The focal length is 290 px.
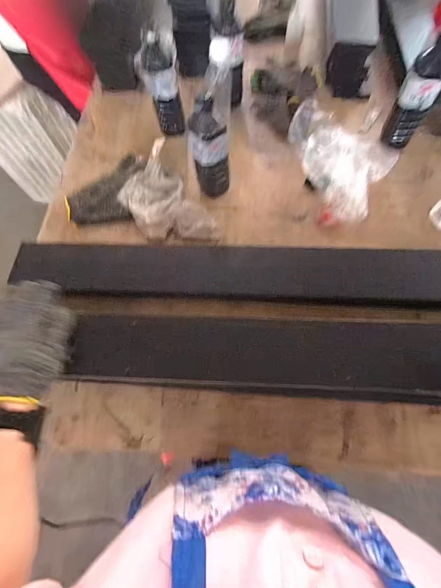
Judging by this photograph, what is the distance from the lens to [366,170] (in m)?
0.529

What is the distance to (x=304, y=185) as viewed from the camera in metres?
0.598

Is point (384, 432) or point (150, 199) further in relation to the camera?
point (150, 199)

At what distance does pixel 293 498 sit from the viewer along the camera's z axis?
0.236m

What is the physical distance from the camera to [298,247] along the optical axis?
54.6 centimetres

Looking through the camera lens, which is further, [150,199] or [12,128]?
[12,128]

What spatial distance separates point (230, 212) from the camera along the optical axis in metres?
0.593

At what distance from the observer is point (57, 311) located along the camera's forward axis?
1.325 feet

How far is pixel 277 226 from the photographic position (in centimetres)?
57.6

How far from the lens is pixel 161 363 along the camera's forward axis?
489 mm

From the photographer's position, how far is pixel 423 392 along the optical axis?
0.467 m

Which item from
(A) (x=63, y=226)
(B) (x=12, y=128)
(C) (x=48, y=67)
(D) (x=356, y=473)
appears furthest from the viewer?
(B) (x=12, y=128)

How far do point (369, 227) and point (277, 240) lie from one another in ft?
0.617

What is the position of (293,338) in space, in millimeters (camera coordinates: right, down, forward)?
(137, 82, 542)

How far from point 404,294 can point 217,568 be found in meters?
0.489

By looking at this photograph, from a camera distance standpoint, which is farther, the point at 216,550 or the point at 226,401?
the point at 226,401

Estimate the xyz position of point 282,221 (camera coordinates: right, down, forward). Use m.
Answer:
(0.126, -0.146, 0.578)

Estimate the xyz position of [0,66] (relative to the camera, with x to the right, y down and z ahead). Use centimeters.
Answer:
(-83.9, -86.9, 110.1)

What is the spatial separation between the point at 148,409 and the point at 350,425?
31.2cm

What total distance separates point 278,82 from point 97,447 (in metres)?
0.832

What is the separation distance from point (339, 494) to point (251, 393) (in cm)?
20.5

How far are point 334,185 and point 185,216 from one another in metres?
0.287

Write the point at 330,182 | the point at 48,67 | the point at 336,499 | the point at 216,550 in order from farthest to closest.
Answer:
1. the point at 48,67
2. the point at 330,182
3. the point at 336,499
4. the point at 216,550
